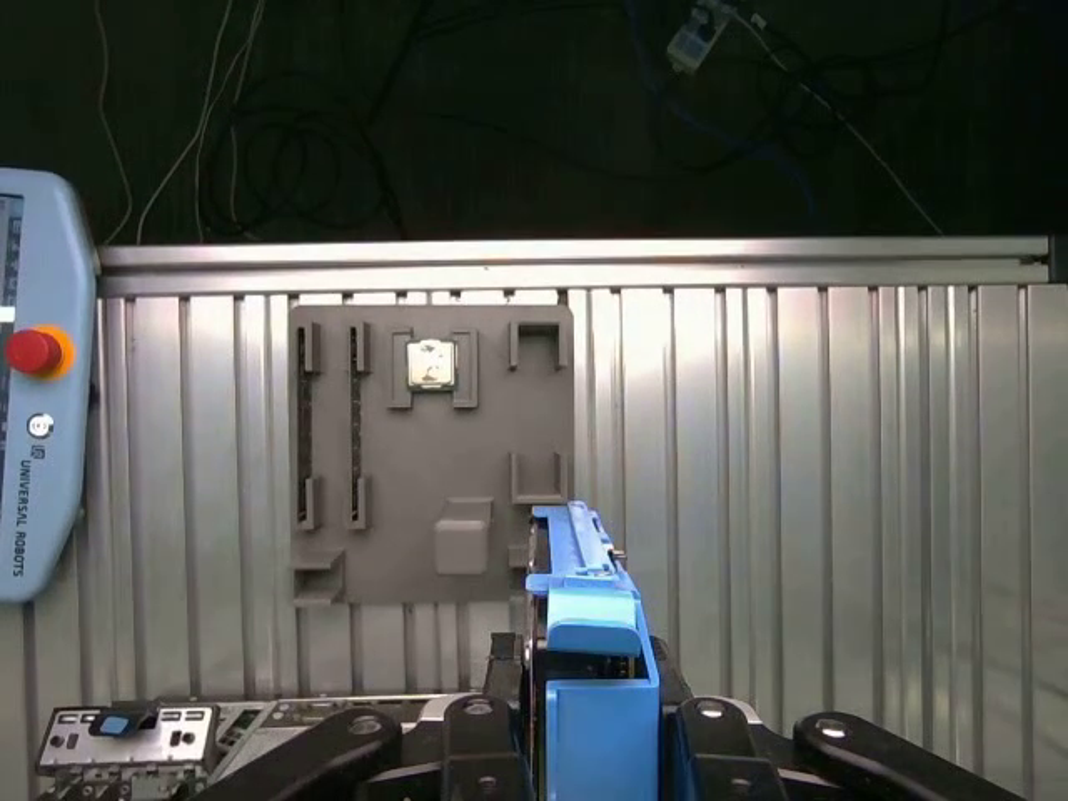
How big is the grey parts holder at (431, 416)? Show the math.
Real size ≈ 21.5 cm
Edges: (432, 307), (432, 601)
Apparent size = 601 - 307 = 294 px
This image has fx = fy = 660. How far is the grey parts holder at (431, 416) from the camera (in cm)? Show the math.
Depth = focal length * real size / apparent size = 660 * 21.5 / 294 = 48.3 cm
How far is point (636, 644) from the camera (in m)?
0.121
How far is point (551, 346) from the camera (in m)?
0.487
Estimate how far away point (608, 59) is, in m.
1.336
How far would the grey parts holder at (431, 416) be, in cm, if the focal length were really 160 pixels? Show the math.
Depth = focal length * real size / apparent size = 160 * 21.5 / 294 = 11.7 cm
